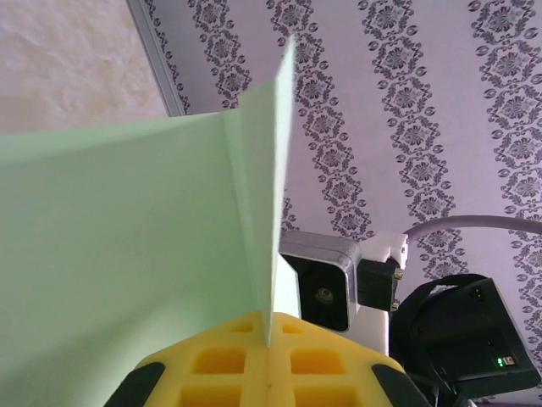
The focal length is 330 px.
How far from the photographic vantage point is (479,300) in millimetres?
185

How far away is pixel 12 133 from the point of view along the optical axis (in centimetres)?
30.1

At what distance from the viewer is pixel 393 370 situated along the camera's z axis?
0.202 feet

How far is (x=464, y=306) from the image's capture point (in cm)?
18.8

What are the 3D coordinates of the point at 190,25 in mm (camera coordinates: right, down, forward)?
(-131, -318, 580)

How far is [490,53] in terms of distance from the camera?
0.46m

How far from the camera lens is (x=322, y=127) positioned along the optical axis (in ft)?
1.85

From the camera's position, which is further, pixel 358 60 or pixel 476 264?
pixel 476 264

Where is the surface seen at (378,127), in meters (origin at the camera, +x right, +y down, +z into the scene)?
(0.181, -0.126, 0.534)

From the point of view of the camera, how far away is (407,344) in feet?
0.67

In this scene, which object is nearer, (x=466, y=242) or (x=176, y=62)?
(x=466, y=242)

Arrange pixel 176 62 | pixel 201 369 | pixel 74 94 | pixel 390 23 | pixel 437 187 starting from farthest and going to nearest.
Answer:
pixel 176 62
pixel 437 187
pixel 390 23
pixel 74 94
pixel 201 369

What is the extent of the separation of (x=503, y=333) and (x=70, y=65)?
0.46 metres

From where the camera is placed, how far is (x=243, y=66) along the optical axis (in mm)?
576

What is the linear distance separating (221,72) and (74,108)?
29.1 cm

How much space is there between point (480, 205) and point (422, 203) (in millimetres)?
85

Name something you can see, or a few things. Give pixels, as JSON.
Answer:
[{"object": "paper", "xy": [127, 254]}]

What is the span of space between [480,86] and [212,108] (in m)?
0.43
